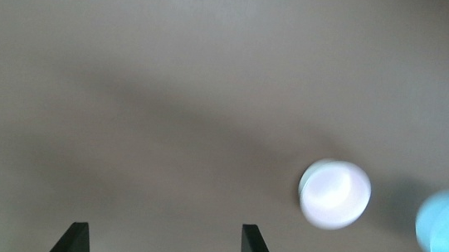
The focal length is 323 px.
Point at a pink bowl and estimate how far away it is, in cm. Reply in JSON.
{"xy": [334, 193], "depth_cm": 60.4}
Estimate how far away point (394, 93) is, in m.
0.564
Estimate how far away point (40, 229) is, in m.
0.633
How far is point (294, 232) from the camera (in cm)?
63.4
